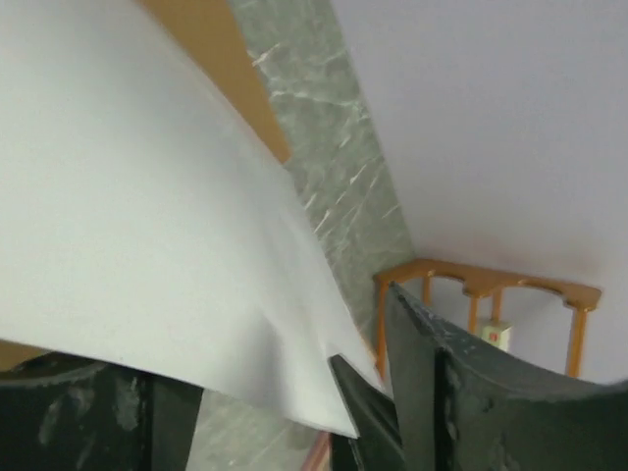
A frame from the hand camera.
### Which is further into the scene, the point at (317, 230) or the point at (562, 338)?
the point at (562, 338)

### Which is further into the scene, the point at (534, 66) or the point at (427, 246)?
the point at (427, 246)

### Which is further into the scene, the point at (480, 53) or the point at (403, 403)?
the point at (480, 53)

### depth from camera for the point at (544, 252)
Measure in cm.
65.5 centimeters

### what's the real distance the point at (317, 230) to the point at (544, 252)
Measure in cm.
36.4 centimeters

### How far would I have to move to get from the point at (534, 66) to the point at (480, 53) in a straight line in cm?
6.2 centimeters

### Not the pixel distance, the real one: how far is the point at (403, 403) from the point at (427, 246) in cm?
70.3 centimeters

